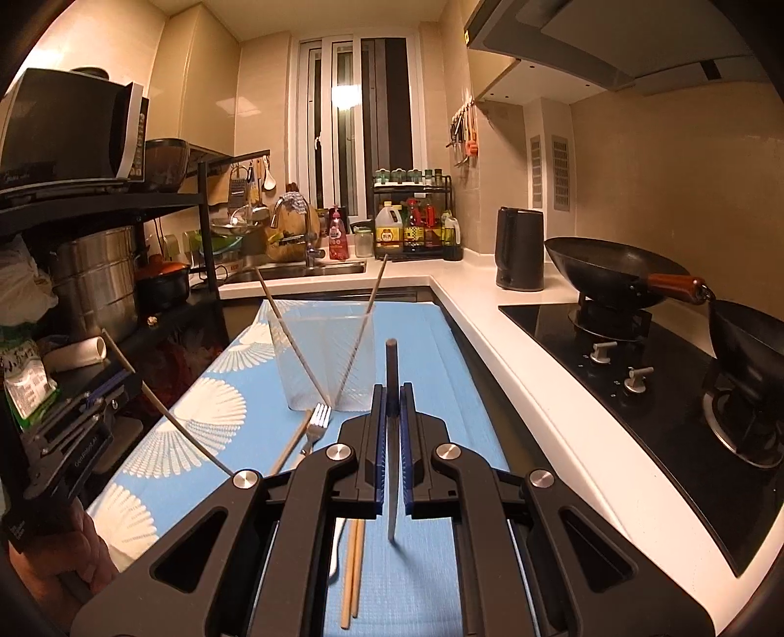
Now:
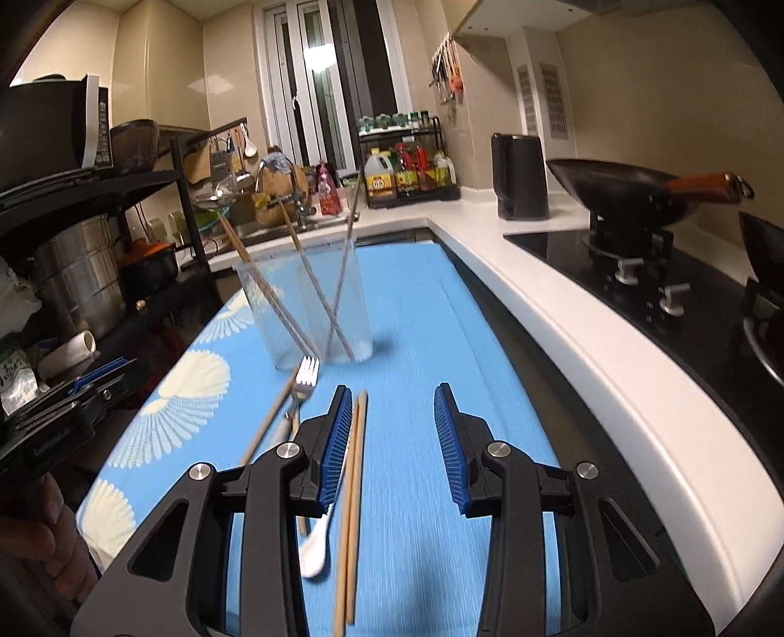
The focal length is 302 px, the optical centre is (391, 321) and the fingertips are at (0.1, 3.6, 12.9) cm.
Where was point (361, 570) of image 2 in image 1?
[364, 574]
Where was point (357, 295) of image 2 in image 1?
[369, 351]
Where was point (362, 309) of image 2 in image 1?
[372, 364]
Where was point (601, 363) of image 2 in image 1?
[563, 432]
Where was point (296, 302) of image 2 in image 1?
[314, 352]
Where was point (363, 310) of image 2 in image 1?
[373, 365]
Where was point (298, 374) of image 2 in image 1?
[312, 417]
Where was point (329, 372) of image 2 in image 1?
[337, 417]
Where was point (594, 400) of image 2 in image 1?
[556, 462]
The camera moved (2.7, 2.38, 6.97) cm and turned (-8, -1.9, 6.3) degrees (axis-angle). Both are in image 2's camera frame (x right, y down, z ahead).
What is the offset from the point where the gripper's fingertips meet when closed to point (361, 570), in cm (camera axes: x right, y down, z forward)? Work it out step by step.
Same point in image 1: (364, 574)
Lens distortion: too large to triangulate
Estimated depth ≈ 15.5 cm
Right of the camera ≈ -2.1 cm
Down from the camera ≈ 17.2 cm
From the fingertips = (right, down, depth) − fingertips = (-2.1, 17.2, 15.5) − (0.1, 3.6, 12.9) = (-2.2, 13.6, 2.6) cm
Is that point where the fingertips would close? no
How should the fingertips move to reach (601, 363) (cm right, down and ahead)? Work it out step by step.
Same point in image 1: (563, 432)
Lens distortion: too large to triangulate
Estimated depth ≈ 22.1 cm
Right of the camera ≈ 18.9 cm
Down from the camera ≈ 3.7 cm
From the fingertips = (right, down, depth) − fingertips = (18.9, 3.7, 22.1) − (0.1, 3.6, 12.9) = (18.8, 0.1, 9.2) cm
Is that point where the fingertips would close? no
